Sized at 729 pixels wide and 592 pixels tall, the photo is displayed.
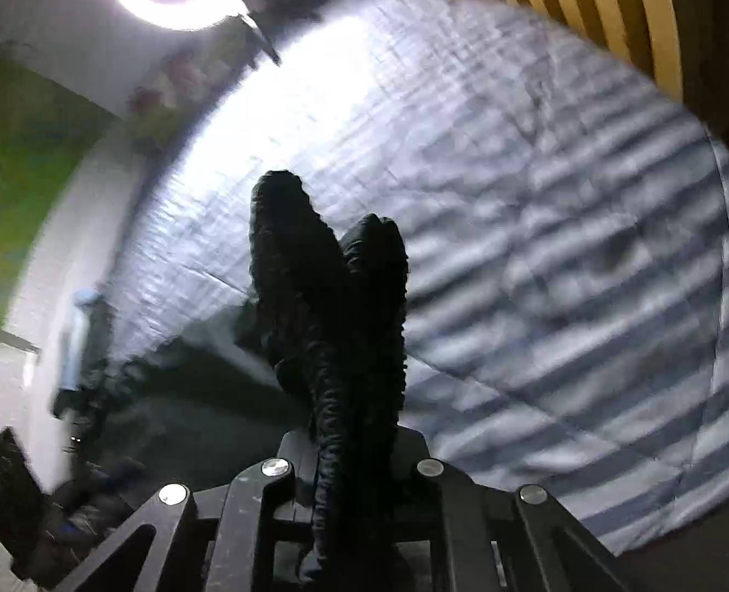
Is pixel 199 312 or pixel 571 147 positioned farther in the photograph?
pixel 199 312

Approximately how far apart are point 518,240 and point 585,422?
10.1 centimetres

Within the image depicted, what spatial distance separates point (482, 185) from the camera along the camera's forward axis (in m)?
0.196

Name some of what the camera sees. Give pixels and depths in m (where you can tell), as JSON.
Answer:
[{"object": "gathered waistband", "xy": [329, 318]}, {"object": "striped quilt", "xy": [595, 292], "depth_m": 0.137}]

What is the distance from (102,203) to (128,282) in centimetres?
85.2

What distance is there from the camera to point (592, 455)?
112 millimetres

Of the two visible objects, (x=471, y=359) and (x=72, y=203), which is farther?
(x=72, y=203)

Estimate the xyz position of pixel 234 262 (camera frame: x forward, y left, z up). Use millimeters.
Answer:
(335, 135, 36)

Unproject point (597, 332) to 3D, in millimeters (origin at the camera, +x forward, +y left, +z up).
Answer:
(131, -109, -16)

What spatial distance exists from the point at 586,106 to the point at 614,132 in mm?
31

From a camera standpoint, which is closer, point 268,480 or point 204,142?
point 268,480

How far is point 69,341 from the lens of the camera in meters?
0.544

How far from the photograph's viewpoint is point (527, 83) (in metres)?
0.198

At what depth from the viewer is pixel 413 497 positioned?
7.4cm

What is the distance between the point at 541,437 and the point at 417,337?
3.47 inches

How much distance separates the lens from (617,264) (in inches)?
5.22

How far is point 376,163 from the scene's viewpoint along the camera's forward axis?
0.258 meters

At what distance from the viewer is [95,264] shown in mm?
1064
